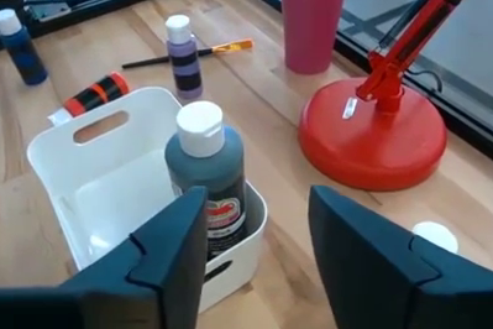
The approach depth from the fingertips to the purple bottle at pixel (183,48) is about 0.36 m.
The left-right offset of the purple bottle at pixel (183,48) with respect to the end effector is 0.06 m left.
